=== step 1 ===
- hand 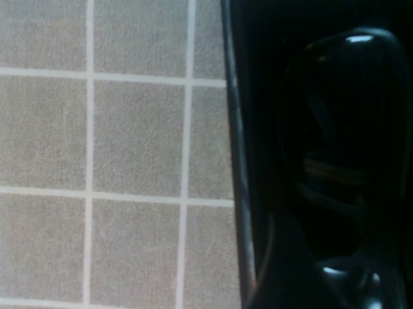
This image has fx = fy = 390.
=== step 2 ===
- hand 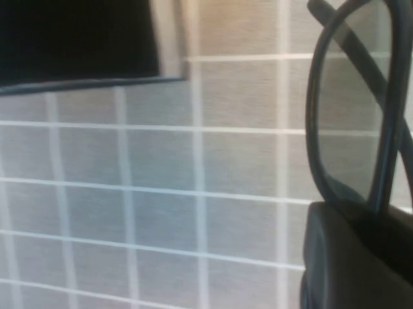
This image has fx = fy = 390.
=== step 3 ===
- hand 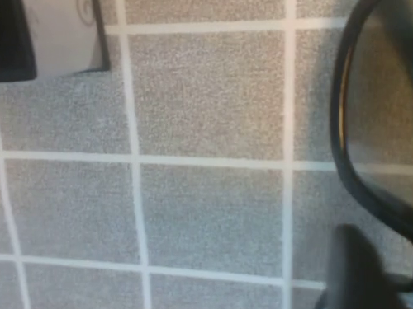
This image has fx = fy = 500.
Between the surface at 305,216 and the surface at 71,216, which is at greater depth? the surface at 71,216
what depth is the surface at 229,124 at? 150 millimetres
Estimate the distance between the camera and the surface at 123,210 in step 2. 254 millimetres
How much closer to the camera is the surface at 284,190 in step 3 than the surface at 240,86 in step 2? 69 millimetres
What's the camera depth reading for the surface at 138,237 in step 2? 255 millimetres
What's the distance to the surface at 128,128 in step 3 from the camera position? 159 millimetres
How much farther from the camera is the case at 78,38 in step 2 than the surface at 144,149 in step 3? 46 millimetres
